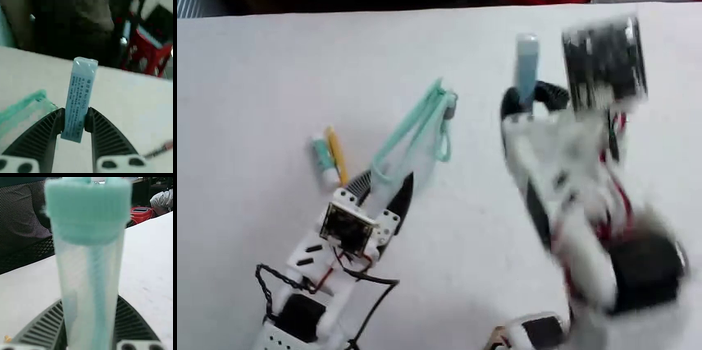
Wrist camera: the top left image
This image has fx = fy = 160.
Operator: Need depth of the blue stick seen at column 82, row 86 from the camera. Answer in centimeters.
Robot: 12.8 cm
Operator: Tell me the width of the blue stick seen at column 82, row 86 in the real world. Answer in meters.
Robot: 0.018 m
